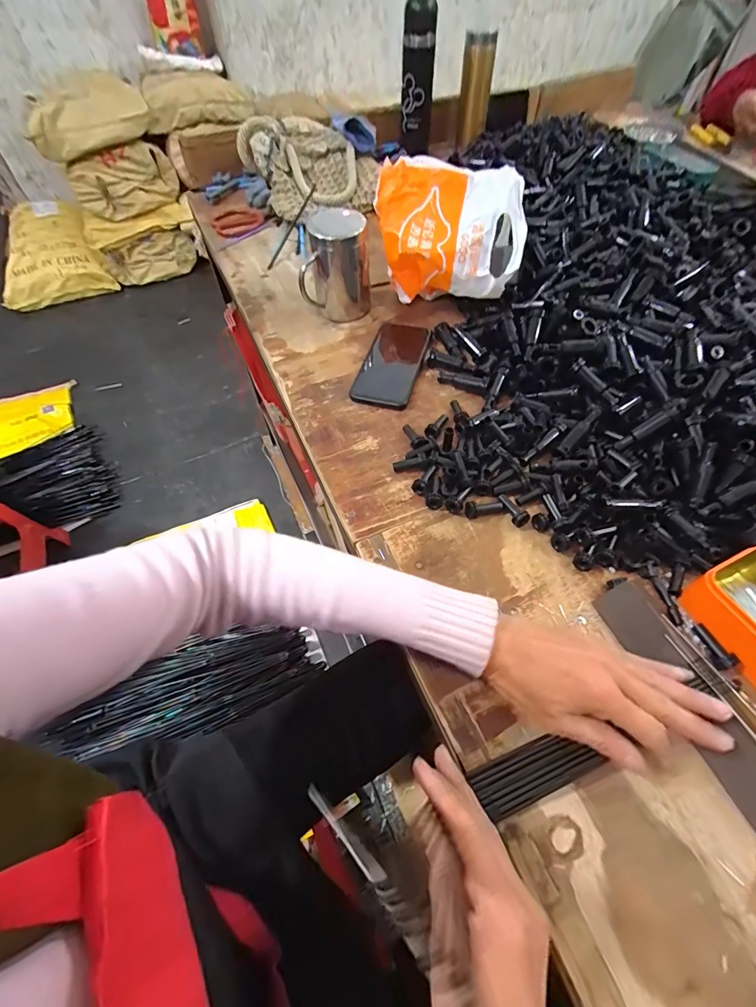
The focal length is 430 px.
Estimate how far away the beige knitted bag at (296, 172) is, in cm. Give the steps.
Opposite edges: (240, 158), (356, 158)
True size ≈ 21.7 cm
Apparent size = 356 - 240 = 116 px
Depth = focal length · true size / apparent size = 430 · 21.7 / 116 = 80.4 cm
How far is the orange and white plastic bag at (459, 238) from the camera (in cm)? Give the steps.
Opposite edges: (379, 229), (527, 229)
True size ≈ 20.5 cm
Apparent size = 527 - 379 = 148 px
Depth = focal length · true size / apparent size = 430 · 20.5 / 148 = 59.6 cm
